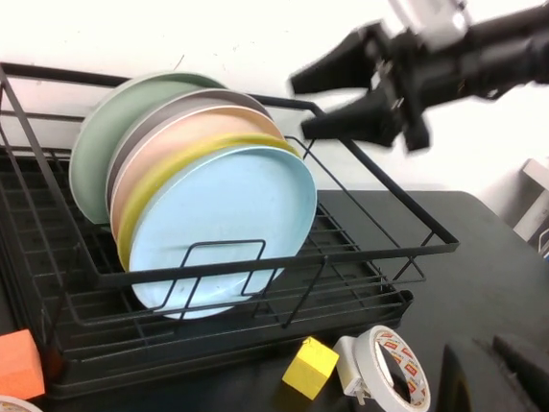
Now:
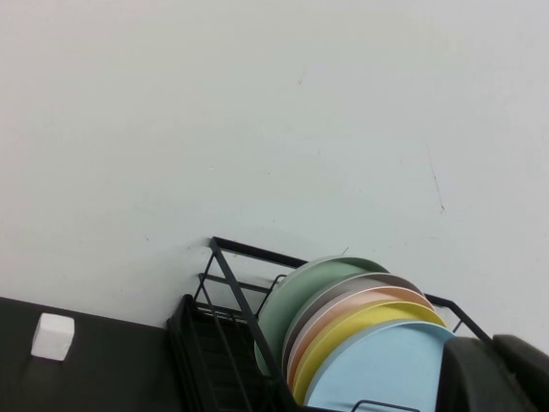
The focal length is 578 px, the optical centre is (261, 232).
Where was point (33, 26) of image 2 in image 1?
out of view
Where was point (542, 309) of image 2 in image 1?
hidden
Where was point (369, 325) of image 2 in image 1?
[195, 157]
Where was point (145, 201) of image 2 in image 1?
out of view
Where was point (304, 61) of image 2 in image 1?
out of view
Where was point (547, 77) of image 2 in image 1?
out of view
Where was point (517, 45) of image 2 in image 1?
out of view
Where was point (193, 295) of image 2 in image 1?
out of view
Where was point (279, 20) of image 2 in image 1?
out of view
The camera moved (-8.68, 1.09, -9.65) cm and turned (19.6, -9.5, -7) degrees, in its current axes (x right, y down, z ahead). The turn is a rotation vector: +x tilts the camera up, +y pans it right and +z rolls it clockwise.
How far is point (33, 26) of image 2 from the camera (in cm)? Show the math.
In image 1: out of view, so can't triangulate
Depth by eye ≈ 58.4 cm
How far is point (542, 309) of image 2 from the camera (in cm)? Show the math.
In image 1: hidden, so can't triangulate
Depth by eye ≈ 97.5 cm
